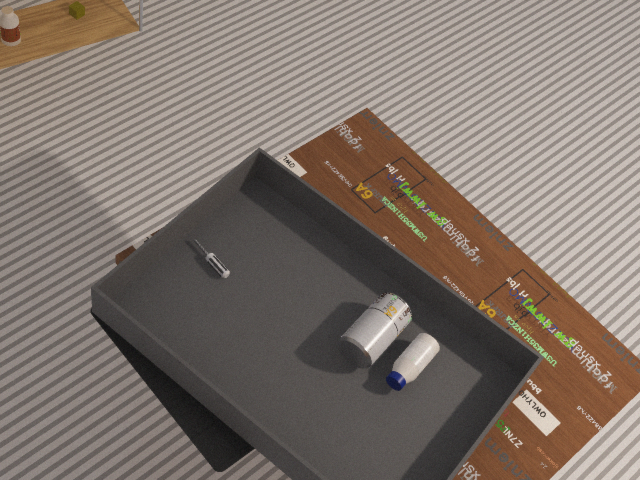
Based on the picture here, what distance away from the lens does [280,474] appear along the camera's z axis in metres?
2.10

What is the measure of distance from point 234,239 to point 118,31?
132.3cm

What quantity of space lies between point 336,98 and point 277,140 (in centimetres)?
24.5

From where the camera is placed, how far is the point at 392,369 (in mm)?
1540

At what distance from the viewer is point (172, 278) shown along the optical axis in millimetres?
1595

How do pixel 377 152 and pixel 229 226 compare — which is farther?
pixel 377 152

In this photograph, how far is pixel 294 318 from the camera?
1590 mm

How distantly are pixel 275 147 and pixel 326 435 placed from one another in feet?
4.17

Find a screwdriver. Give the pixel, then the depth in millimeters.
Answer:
(214, 262), 1607 millimeters

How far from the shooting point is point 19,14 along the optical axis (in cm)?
273.5

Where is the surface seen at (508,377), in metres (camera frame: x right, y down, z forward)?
(0.311, 0.227, 1.593)

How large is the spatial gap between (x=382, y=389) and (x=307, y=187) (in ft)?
1.22

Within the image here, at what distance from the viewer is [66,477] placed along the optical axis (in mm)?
2020

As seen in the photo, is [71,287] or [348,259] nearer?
[348,259]

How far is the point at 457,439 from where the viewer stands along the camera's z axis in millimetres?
1514

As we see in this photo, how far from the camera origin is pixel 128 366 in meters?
2.19

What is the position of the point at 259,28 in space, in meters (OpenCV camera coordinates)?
(-0.180, -0.629, 2.871)

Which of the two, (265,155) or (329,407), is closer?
(329,407)
